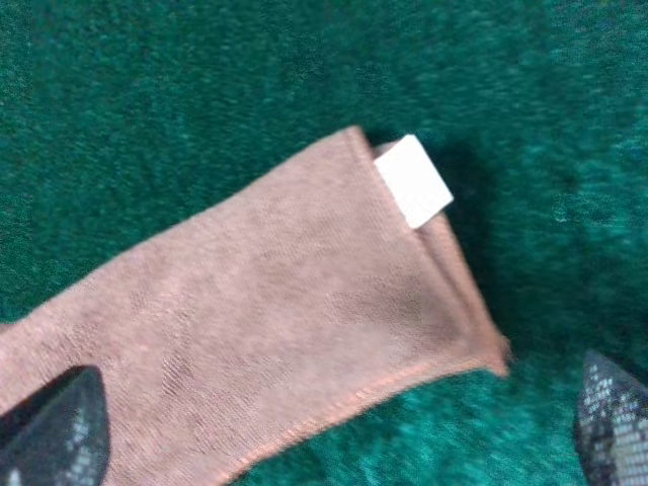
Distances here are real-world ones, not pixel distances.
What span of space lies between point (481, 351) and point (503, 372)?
1.3 centimetres

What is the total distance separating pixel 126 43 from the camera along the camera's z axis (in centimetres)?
23.8

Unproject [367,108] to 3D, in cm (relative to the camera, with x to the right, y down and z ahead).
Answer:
(1.6, -5.2, 23.7)

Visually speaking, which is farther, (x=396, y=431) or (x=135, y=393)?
(x=396, y=431)

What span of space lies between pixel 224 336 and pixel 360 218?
0.063m

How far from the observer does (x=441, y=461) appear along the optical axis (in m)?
0.249

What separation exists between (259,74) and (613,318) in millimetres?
166

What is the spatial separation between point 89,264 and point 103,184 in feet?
0.106

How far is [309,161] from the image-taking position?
0.217 m

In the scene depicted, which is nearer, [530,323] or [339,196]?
[339,196]

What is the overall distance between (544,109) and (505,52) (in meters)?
0.026

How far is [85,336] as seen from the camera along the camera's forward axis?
0.216 m

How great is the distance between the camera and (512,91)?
0.235 m

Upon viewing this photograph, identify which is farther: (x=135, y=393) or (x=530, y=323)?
(x=530, y=323)

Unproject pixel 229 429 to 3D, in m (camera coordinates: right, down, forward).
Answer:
(-0.036, 0.070, 0.232)

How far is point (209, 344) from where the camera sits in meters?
0.217

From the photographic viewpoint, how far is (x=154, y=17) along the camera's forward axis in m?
0.237

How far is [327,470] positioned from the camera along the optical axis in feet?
0.823

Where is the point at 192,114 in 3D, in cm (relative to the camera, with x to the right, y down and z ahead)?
(-5.2, -5.0, 24.0)

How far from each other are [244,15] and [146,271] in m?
0.103

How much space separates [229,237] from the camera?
21.7cm
